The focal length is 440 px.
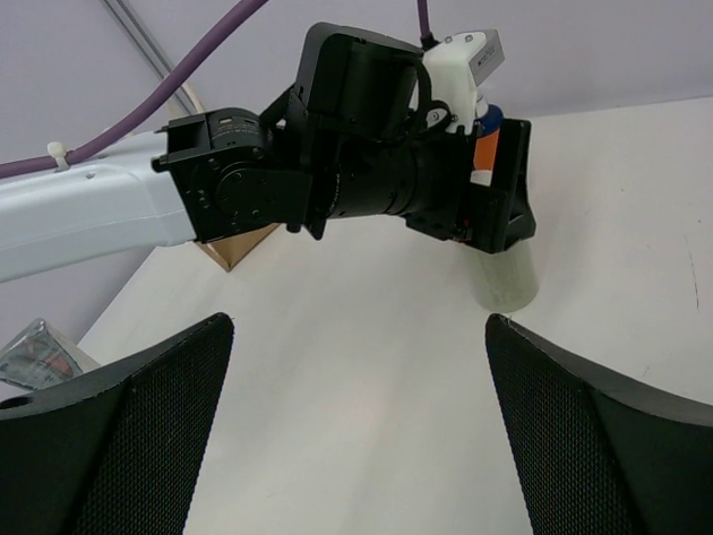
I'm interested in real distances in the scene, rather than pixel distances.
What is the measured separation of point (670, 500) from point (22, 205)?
0.943 ft

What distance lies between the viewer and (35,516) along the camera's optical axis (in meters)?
0.067

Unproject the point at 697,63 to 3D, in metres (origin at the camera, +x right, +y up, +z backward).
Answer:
(0.446, 0.266, -0.569)

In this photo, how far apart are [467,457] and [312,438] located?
164 millimetres

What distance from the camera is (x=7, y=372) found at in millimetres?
471

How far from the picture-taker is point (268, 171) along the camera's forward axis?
0.819ft

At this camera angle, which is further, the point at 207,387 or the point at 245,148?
the point at 245,148

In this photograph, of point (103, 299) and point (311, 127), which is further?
point (103, 299)

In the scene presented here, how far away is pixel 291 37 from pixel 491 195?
0.593 meters

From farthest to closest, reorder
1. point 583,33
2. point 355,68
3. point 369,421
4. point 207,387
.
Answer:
point 583,33 → point 369,421 → point 355,68 → point 207,387

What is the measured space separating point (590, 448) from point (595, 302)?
410mm

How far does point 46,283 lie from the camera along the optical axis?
75.8 cm

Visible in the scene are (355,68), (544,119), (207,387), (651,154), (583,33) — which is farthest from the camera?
(544,119)

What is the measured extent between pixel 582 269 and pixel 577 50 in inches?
13.54

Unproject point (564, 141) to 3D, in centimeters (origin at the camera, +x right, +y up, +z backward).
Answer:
(29.1, 17.6, -61.3)

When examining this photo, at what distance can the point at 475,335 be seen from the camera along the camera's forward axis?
0.467m

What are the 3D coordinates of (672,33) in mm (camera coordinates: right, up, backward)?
(402, 298, -553)

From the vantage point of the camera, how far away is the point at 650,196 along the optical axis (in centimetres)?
49.5

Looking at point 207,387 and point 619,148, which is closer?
point 207,387

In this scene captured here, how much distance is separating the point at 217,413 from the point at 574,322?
420 millimetres

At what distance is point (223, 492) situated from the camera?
46.7cm

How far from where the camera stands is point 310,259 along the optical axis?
0.666 metres

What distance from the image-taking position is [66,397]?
3.13 inches
